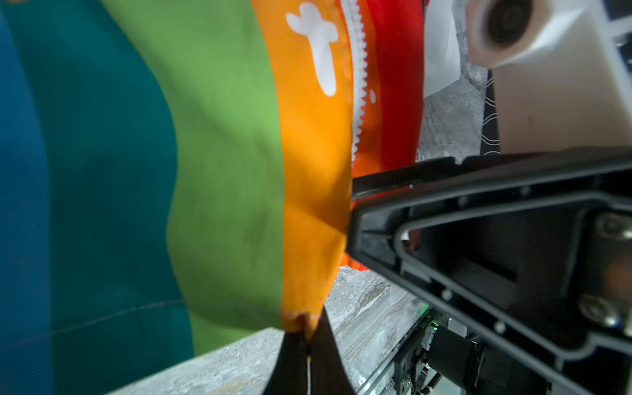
Depth estimate for the point at <225, 375>, please. In mm, please. Tell me briefly.
It's about 143 millimetres away.
how far is the point at <366, 225> from the point at <313, 56> in real life
In mm, please. Tell me briefly.
About 72 millimetres apart.
The point at <473, 113> is how far from the camera, in mm? Tell me briefly.
Its depth is about 440 millimetres.
How far away does the point at <313, 56> sit from the point where this was shot, in mm? Tell me briefly.
It's roughly 97 millimetres from the lens.
what depth is the point at <366, 225> at
In mm, please. Tell me briefly.
Close to 67 millimetres.
From where this photo was taken, how far away is the point at <269, 39>, in mm? Tell me briefly.
Looks like 82 millimetres.
